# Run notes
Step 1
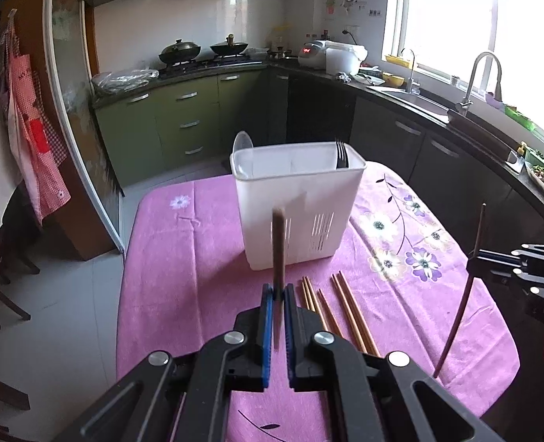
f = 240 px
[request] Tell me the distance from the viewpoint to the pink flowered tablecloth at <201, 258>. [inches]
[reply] 13.7
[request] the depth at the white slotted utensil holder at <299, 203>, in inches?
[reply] 10.1
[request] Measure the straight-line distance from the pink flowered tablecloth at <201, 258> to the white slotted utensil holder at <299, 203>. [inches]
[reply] 7.1
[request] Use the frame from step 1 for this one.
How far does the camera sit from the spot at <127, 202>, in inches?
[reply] 62.1
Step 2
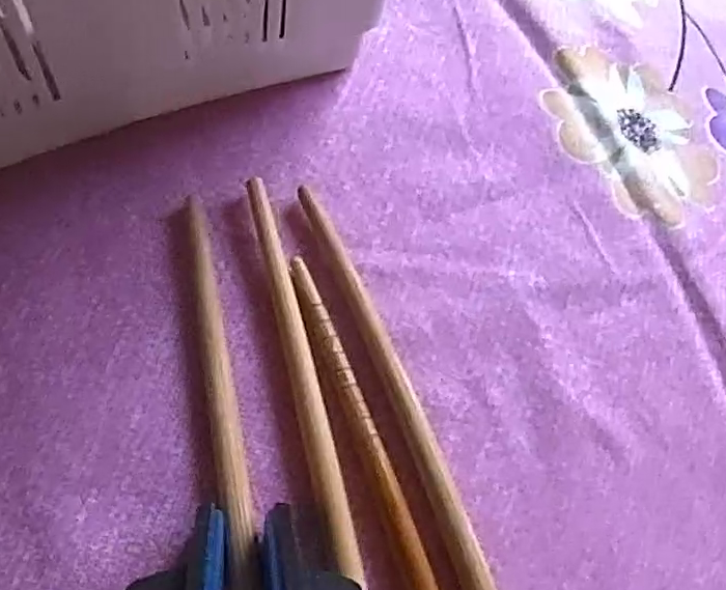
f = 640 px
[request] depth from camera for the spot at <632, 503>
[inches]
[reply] 5.5
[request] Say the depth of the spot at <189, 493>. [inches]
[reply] 4.8
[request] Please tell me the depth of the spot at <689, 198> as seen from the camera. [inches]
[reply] 6.9
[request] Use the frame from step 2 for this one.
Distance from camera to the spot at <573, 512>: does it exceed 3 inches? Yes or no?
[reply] Yes
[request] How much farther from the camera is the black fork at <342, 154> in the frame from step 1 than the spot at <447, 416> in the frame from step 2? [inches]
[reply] 5.4
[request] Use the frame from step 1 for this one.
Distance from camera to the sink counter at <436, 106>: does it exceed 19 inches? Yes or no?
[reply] Yes
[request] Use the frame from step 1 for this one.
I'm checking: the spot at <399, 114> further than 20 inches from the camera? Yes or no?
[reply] Yes
